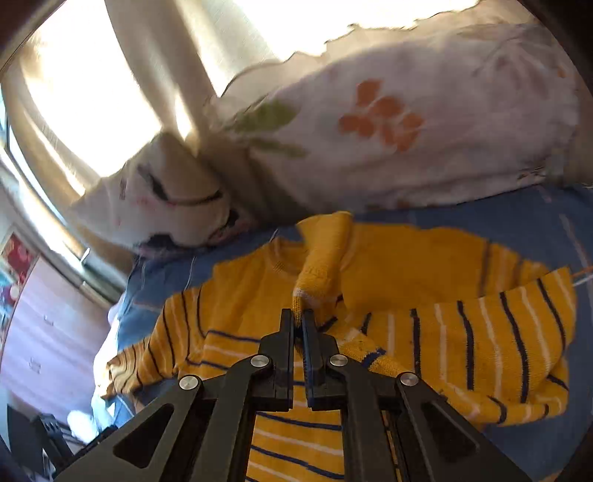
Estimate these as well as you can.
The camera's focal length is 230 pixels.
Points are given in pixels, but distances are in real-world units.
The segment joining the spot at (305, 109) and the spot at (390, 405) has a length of 227 millimetres.
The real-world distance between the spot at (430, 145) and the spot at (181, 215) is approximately 327 millimetres.
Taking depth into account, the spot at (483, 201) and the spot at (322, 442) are 312 millimetres apart.
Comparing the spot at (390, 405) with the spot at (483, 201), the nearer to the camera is the spot at (390, 405).
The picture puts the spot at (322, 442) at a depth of 142 millimetres.
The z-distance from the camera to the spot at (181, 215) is 301 millimetres.
